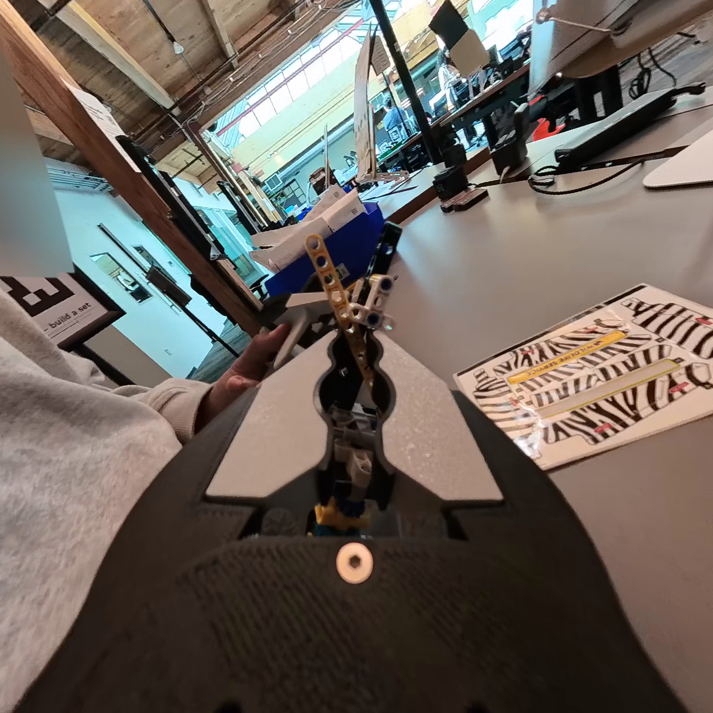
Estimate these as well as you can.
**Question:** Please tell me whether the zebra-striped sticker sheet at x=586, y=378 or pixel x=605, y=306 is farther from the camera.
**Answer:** pixel x=605, y=306

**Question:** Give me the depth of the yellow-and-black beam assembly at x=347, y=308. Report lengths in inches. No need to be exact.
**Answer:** about 5 inches

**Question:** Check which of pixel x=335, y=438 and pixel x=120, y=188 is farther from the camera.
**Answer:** pixel x=120, y=188

